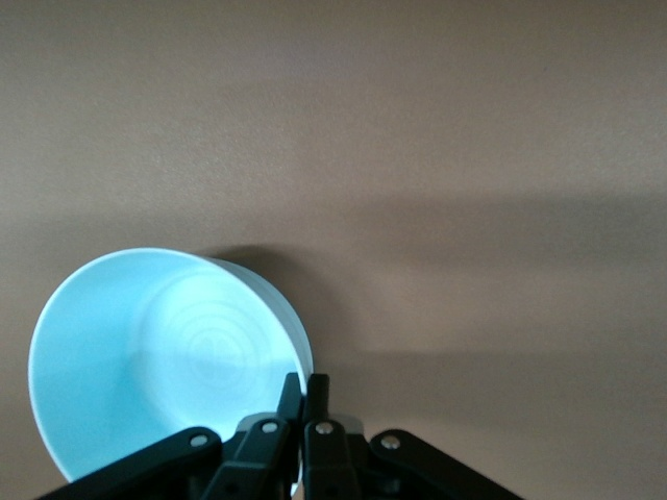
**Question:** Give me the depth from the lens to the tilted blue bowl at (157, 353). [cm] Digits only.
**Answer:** 18.8

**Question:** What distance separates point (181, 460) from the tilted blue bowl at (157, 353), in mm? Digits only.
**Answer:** 97

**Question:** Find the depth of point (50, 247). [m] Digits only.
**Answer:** 0.201

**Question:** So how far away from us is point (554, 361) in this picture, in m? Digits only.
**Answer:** 0.175

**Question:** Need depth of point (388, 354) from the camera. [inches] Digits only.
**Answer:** 7.3

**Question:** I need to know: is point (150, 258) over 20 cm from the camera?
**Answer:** No.

